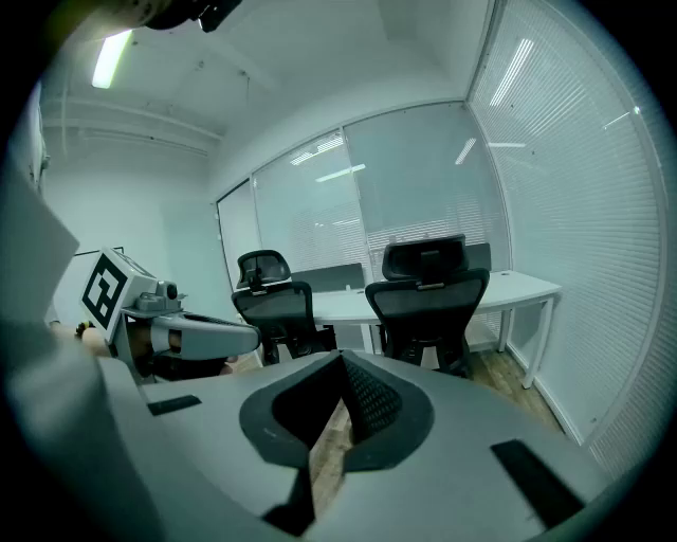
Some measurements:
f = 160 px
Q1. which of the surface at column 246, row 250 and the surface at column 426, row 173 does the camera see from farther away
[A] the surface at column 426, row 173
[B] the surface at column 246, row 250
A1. B

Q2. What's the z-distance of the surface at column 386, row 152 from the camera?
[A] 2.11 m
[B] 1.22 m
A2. B

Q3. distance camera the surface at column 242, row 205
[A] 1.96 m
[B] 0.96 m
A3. A

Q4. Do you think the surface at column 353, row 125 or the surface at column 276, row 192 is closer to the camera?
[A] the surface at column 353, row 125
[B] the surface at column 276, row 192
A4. A

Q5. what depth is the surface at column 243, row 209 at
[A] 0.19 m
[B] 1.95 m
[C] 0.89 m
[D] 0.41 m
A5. B

